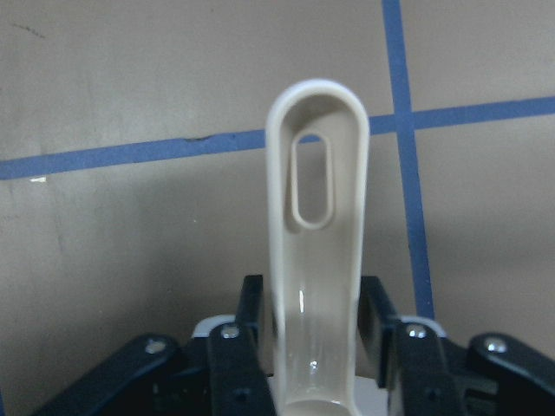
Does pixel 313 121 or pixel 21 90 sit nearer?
pixel 313 121

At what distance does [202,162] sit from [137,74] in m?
0.06

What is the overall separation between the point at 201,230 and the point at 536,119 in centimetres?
19.6

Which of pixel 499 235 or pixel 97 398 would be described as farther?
pixel 499 235

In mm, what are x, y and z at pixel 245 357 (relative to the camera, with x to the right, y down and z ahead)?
(-8, 36, 95)

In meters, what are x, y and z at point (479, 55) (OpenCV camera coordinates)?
(0.110, -0.084, 0.223)

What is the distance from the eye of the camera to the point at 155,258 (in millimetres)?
212

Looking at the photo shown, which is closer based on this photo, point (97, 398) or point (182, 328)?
point (97, 398)

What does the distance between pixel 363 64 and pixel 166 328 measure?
0.581 ft

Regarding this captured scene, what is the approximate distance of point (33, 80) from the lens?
208 mm

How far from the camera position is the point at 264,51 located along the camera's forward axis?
0.22 metres

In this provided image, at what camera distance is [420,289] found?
221 millimetres

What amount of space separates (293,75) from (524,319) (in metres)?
0.19

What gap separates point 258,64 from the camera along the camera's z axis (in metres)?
0.21

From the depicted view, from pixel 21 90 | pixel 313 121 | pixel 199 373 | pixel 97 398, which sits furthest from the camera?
pixel 21 90

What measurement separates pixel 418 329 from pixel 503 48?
0.19 metres

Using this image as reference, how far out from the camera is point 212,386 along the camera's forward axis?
0.08 metres

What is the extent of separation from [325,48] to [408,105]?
0.06m

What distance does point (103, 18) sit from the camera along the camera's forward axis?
21.1 centimetres

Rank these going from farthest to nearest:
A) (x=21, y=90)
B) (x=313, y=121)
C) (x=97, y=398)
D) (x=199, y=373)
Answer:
(x=21, y=90)
(x=313, y=121)
(x=199, y=373)
(x=97, y=398)

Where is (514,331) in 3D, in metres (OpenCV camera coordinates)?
(0.131, 0.070, 0.224)

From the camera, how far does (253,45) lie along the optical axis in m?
0.21

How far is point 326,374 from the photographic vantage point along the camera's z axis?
158mm
